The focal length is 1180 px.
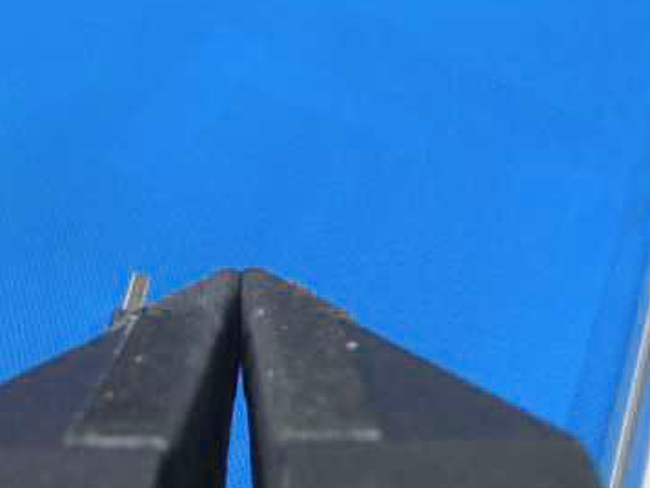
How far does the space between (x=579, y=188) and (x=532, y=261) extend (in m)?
0.034

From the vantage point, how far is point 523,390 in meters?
0.281

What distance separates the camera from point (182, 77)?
0.321 meters

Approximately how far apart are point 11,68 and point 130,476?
9.70 inches

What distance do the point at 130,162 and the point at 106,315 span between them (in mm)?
48

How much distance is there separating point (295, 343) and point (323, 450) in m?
0.032

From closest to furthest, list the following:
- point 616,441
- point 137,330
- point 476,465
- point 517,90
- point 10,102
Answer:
point 476,465
point 137,330
point 616,441
point 10,102
point 517,90

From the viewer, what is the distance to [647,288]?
0.970 feet

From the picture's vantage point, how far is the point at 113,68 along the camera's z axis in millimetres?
315

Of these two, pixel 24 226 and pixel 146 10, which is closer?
pixel 24 226

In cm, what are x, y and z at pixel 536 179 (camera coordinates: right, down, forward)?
(5.8, -1.8, 33.1)

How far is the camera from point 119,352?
0.360ft

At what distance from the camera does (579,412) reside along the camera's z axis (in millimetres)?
279

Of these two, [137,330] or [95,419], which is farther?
[137,330]

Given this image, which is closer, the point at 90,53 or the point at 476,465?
the point at 476,465

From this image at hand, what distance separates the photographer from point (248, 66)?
12.98 inches

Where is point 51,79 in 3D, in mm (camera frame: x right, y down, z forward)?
(-72, -43, 307)

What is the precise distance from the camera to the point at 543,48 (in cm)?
36.5

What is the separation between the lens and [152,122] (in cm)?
30.8

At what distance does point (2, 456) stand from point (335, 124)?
252 mm

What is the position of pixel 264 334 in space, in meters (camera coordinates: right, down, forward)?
(-0.006, 0.009, 0.116)

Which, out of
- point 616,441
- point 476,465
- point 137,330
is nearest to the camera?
point 476,465

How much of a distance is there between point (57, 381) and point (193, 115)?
0.721ft
